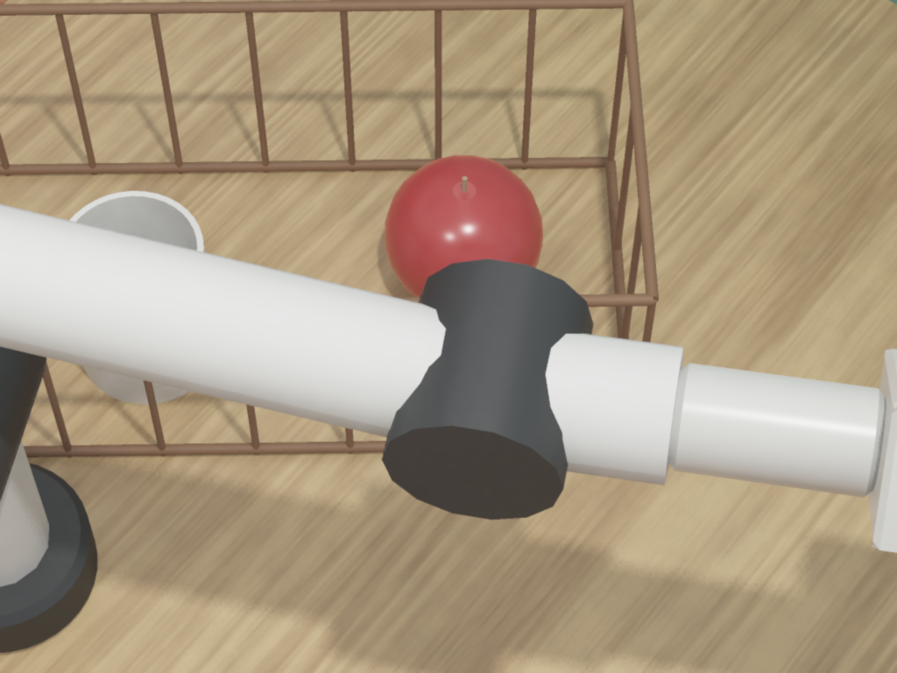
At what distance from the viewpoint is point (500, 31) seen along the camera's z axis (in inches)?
48.28

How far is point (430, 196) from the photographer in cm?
107.3

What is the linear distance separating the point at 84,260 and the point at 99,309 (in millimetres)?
19

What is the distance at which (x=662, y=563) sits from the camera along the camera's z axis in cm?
104.5

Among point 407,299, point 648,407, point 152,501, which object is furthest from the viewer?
point 152,501

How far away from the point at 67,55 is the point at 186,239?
4.43 inches

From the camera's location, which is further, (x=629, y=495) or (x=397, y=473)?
(x=629, y=495)

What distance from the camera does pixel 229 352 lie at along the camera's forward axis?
0.788m

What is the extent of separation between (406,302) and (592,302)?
0.179 m

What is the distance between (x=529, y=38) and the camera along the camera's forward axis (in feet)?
3.547

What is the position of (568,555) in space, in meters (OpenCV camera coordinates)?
(0.059, 0.106, 1.048)

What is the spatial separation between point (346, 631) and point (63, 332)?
0.290m

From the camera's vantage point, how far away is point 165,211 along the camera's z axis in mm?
1063

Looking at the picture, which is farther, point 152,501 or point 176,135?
point 176,135

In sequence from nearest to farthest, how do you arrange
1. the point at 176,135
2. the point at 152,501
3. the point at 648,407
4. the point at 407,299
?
the point at 648,407
the point at 407,299
the point at 152,501
the point at 176,135

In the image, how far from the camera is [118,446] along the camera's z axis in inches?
42.20

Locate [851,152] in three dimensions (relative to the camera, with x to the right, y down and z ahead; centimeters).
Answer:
(22.1, -10.1, 118.1)

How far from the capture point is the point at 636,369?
78.6 cm

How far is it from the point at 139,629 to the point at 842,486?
0.387m

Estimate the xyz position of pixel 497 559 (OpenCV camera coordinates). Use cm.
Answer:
(2.4, 10.8, 104.6)

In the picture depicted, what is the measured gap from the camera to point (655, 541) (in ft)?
3.451

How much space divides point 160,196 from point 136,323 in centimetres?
27.9

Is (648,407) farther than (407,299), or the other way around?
(407,299)
